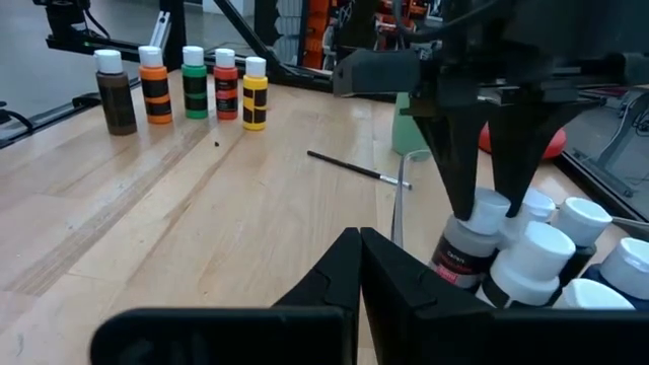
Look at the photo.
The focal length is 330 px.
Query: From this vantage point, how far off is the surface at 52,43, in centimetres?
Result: 69.8 centimetres.
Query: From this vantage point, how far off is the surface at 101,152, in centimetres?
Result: 38.7 centimetres.
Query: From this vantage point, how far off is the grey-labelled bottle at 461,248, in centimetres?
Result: 20.6 centimetres.
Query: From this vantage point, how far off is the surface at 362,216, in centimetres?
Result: 35.0 centimetres.
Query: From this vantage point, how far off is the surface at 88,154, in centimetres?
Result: 38.0 centimetres.
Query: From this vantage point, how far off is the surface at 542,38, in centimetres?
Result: 14.1 centimetres.
